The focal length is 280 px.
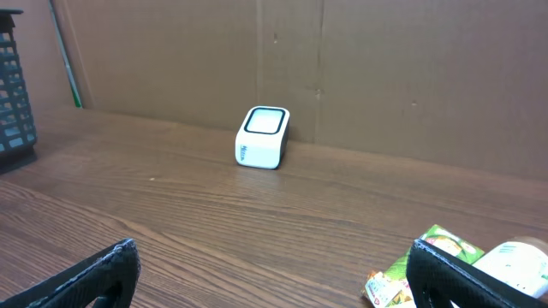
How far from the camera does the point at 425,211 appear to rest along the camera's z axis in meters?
0.419

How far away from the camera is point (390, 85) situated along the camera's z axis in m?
0.545

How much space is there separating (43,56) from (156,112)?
1.461 feet

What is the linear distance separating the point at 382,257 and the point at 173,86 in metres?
0.667

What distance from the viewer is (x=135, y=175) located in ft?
1.686

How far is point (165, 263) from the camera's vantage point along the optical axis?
0.328m

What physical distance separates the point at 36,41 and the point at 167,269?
0.961 m

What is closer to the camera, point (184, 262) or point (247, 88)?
point (184, 262)

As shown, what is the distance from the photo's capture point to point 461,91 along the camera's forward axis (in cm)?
50.1

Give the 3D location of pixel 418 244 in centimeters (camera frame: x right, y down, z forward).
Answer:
(4.8, 3.0, 8.9)

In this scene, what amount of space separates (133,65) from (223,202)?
23.07 inches

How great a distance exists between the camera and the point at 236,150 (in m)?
0.541

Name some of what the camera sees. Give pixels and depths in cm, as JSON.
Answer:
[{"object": "green packet", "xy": [443, 240], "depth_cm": 29.6}, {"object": "cardboard wall", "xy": [386, 69], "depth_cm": 53.7}]

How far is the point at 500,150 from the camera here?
1.677ft

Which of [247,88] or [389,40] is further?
[247,88]

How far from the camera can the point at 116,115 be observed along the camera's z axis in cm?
85.8

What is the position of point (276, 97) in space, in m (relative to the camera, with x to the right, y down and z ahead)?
(0.013, -0.131, 0.651)

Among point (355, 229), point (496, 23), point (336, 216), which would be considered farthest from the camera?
point (496, 23)
